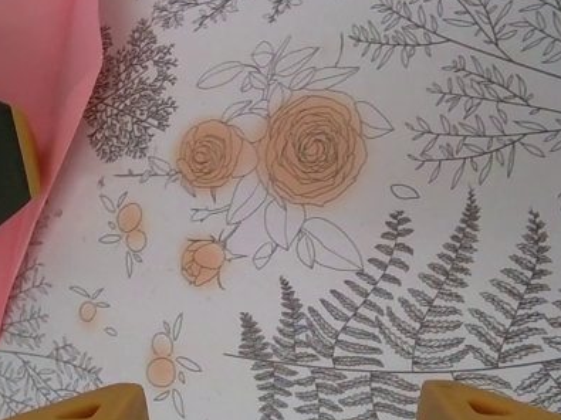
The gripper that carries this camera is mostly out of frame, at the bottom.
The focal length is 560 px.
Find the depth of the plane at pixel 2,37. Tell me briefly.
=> The camera is 24.1 cm from the plane at pixel 2,37.
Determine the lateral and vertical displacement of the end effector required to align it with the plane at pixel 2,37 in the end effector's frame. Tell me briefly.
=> You'd move 12.1 cm left and 3.1 cm up.
